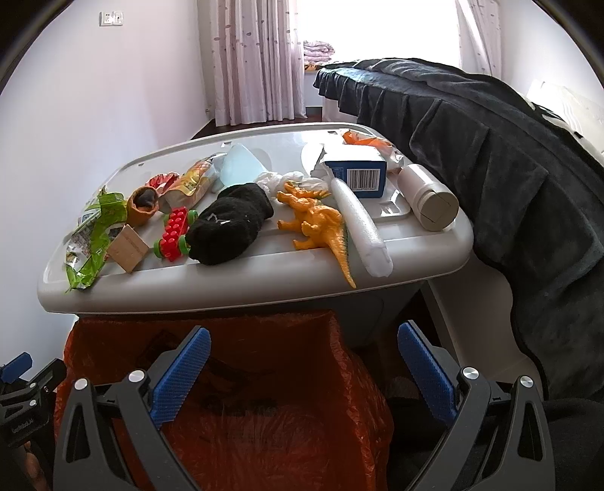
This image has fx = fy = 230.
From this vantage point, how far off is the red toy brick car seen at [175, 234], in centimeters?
20.3 cm

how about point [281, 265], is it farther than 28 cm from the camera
no

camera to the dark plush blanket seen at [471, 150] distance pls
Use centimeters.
23.9 cm

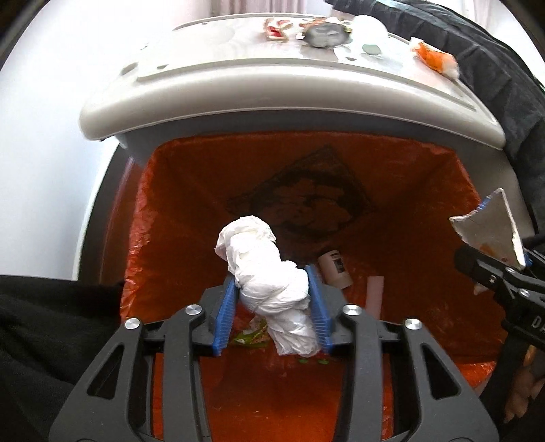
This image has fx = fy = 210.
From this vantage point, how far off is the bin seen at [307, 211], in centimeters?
28.6 cm

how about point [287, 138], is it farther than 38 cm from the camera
no

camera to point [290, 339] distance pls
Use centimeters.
10.0 cm

